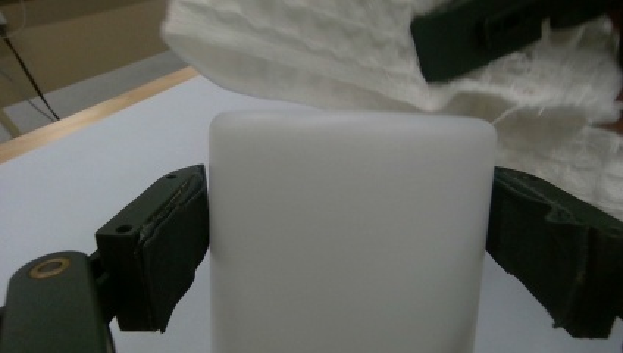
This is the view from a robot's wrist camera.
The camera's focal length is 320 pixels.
(1) What's the range from the camera to the cup at pixel x=351, y=236?
Solution: Looks like 73 millimeters.
(2) What's the range from the camera to the point at x=307, y=177?
Solution: Looks like 73 millimeters.
(3) What's the range from the camera to the cloth at pixel x=309, y=59?
Solution: Looks like 111 millimeters.
(4) What's the range from the camera to the point at x=141, y=31?
Solution: Looks like 1488 millimeters.
(5) What's the range from the camera to the point at x=134, y=112?
Solution: Looks like 376 millimeters.
(6) What's the range from the camera to the point at x=128, y=52?
Solution: Looks like 1475 millimeters.
(7) Report the depth value at the point at x=155, y=65.
Solution: Roughly 1632 millimeters from the viewpoint.
(8) Depth to the point at x=119, y=103, please.
Solution: That's 431 millimeters.
